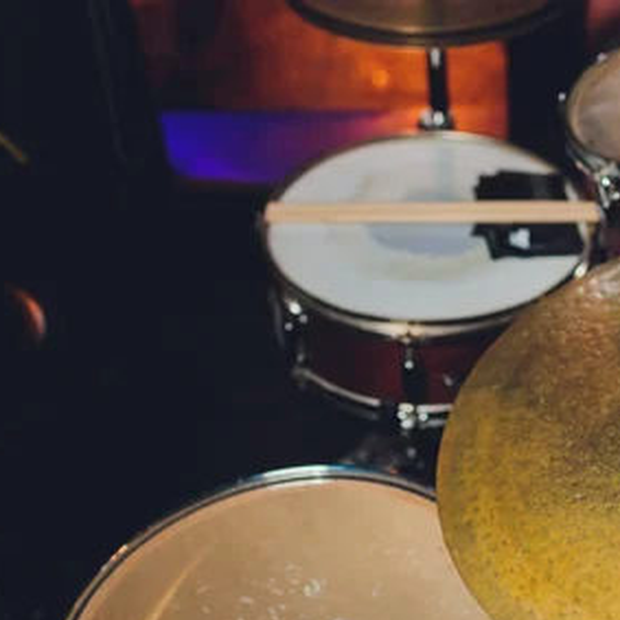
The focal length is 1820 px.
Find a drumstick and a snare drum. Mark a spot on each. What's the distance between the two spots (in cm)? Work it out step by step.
Drumstick: pixel (439, 211), depth: about 186.2 cm
Snare drum: pixel (410, 277), depth: about 183.8 cm
Offset in the image plane: about 7.4 cm
Depth offset = 186.2 - 183.8 = 2.4 cm
Total distance = sqrt(offset in the image plane^2 + depth offset^2) = sqrt(7.4^2 + 2.4^2) = 7.8 cm
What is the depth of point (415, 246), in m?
1.878
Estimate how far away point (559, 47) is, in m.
2.466
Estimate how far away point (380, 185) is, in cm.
197.0
